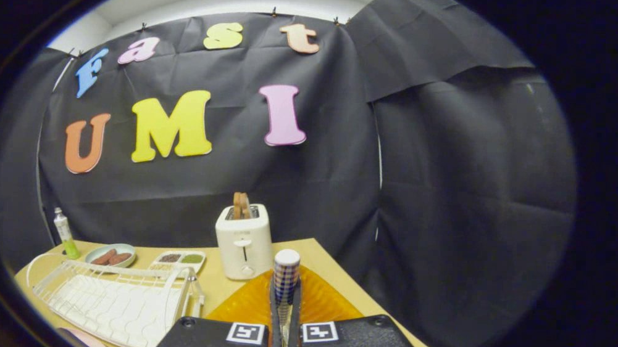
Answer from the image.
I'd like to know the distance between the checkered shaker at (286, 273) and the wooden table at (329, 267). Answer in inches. 16.6
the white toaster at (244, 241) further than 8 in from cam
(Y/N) Y
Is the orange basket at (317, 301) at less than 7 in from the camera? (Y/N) Y
